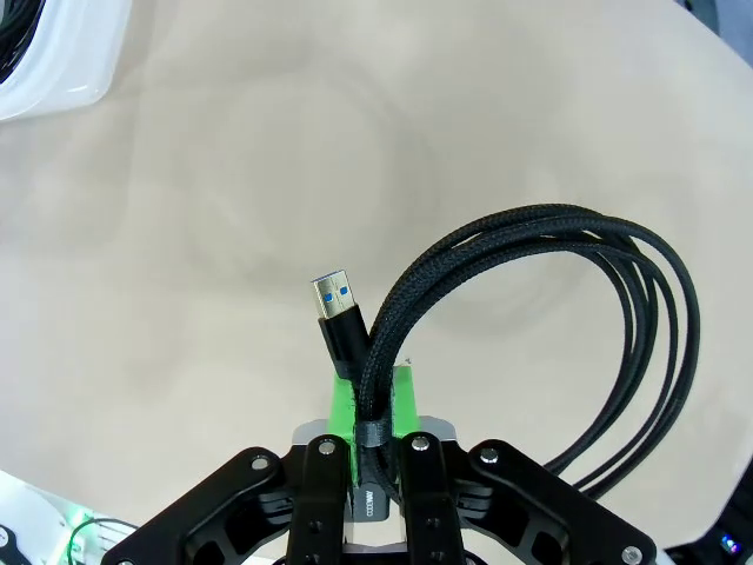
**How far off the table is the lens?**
The camera is at 280 mm.

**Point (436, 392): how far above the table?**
Its height is 0 mm.

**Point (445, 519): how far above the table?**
Its height is 216 mm.

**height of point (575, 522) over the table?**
It's 222 mm up.

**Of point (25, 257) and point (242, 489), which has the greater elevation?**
Point (242, 489) is higher.

